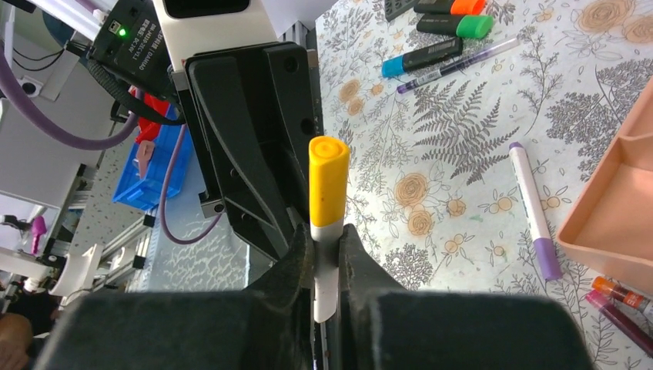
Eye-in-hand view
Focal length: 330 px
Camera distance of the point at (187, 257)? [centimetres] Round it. 63
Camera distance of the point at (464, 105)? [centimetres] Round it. 36
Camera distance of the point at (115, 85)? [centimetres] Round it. 22
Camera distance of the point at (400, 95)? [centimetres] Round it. 43
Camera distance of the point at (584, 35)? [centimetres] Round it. 31
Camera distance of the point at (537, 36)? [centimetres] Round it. 34
